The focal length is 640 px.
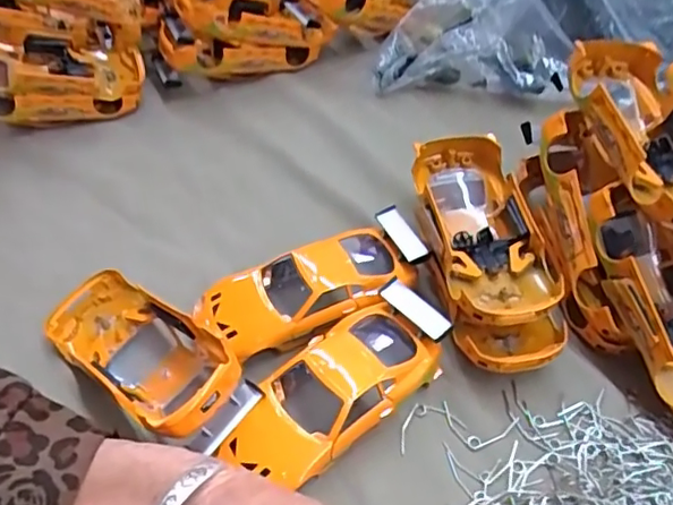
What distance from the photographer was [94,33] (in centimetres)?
53.5

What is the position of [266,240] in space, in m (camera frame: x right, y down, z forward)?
(-0.045, -0.008, 0.413)

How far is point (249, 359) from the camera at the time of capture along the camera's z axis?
0.35m

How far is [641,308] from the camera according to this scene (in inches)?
12.23

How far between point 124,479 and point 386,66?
0.37 meters

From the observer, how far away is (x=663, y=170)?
1.093 feet

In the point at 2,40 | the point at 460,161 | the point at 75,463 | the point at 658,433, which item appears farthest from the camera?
the point at 2,40

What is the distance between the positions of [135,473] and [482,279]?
0.638 ft

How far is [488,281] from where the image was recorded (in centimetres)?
34.2

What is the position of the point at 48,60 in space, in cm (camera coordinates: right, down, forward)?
(-22.2, -14.8, 49.1)

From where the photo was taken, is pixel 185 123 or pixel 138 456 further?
pixel 185 123

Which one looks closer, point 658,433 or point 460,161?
point 658,433

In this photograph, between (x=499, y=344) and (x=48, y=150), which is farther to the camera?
(x=48, y=150)

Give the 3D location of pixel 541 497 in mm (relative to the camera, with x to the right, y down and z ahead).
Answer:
(94, 113, 294)

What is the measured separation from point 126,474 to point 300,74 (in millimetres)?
378

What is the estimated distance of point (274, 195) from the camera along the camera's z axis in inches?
17.08

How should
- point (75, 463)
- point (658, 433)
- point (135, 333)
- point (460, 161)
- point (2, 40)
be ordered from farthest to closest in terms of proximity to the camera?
point (2, 40)
point (460, 161)
point (135, 333)
point (658, 433)
point (75, 463)

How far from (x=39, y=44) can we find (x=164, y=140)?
0.12m

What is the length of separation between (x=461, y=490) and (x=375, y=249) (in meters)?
0.15

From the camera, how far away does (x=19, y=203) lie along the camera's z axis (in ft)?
1.46

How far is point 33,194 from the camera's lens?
1.474ft

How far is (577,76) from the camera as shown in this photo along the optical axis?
36.3 centimetres

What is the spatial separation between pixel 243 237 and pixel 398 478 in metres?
0.18
